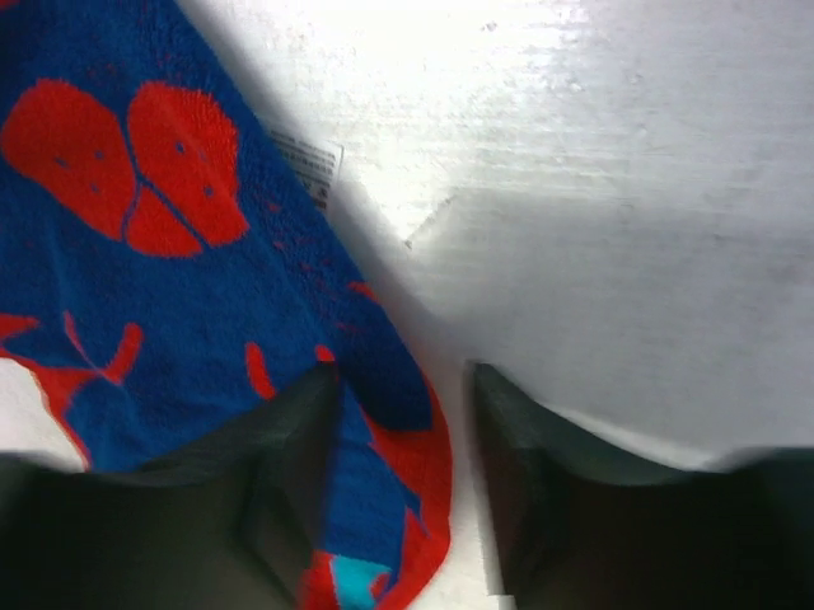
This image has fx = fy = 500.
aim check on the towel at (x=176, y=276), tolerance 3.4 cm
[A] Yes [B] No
B
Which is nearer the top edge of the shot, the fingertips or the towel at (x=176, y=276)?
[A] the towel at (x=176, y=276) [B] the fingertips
A
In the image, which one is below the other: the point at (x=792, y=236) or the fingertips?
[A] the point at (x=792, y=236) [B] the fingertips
B
